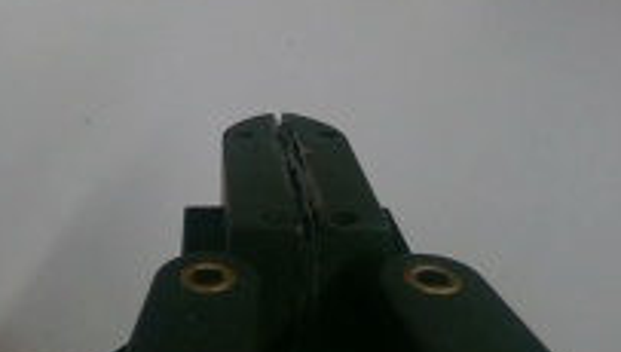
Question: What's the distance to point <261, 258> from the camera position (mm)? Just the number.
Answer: 79

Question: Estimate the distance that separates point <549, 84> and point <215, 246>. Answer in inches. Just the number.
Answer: 7.5

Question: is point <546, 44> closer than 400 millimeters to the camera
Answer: Yep.

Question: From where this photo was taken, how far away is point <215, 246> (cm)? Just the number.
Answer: 8.5

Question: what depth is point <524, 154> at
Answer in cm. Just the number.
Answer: 22.6

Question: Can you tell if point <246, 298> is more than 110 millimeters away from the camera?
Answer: Nope.

